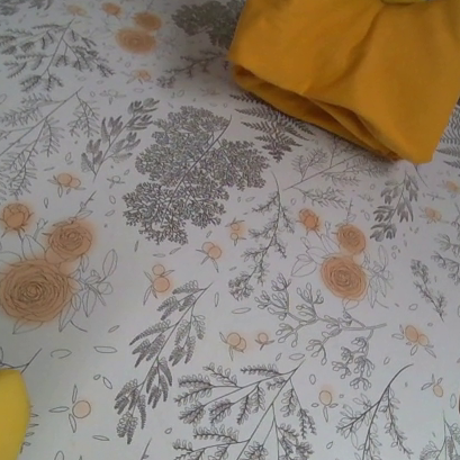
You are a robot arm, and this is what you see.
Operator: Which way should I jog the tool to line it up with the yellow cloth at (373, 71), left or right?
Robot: right
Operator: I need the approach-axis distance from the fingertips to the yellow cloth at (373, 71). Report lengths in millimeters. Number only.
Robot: 324
